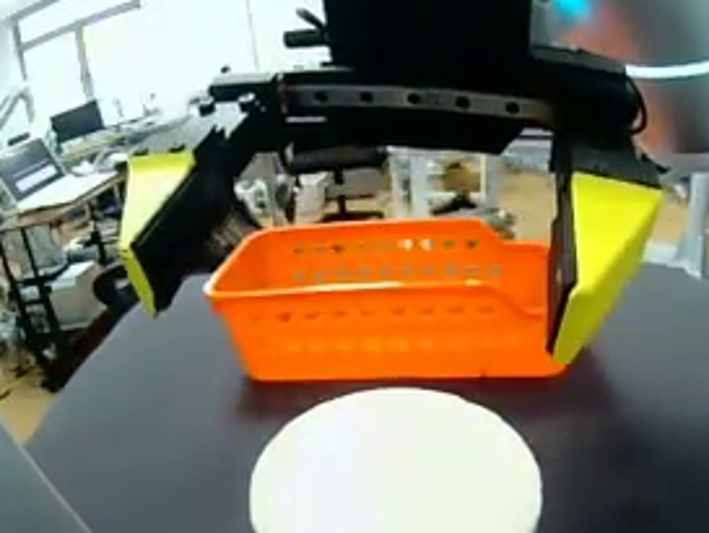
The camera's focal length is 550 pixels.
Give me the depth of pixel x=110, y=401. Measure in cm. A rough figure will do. 45cm
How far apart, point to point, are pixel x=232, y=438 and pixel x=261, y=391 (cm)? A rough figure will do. 6cm
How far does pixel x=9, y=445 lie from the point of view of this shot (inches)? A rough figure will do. 7in
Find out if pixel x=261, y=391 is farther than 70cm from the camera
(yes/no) no
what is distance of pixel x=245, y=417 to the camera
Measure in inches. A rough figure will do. 16in
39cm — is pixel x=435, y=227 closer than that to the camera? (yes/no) no
